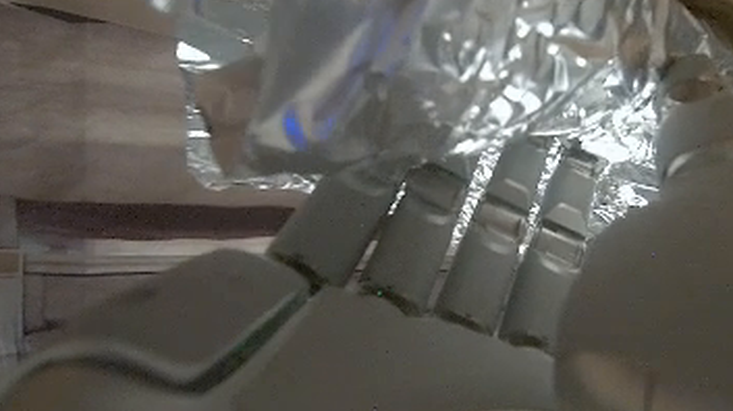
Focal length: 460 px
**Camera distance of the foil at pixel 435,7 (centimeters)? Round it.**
The camera is 9 cm from the foil at pixel 435,7.

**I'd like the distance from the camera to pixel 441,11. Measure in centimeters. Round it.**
I'd say 9 cm.

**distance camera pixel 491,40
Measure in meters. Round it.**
That's 0.09 m.

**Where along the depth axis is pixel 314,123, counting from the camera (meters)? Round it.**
0.10 m, roughly.

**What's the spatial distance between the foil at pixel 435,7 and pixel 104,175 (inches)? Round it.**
Just about 21 in.

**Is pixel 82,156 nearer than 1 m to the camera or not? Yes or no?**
yes

